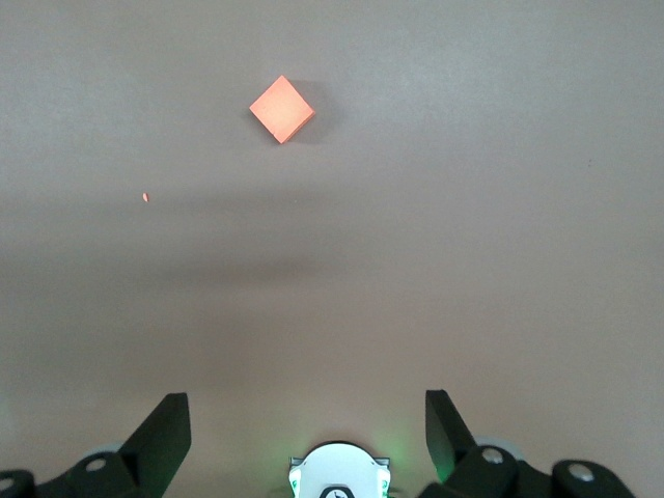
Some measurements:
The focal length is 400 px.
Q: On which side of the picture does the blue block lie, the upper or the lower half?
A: The block lies in the upper half, but it is orange rather than blue.
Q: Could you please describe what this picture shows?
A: The picture shows an orange block and a tiny orange fragment on a plain greyish surface, with black gripper parts and a white rounded device at the lower edge.
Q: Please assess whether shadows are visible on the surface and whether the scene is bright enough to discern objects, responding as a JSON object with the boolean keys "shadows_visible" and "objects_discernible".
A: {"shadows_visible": true, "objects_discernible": true}
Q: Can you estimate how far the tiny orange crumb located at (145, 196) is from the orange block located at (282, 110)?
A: 0.268 m.
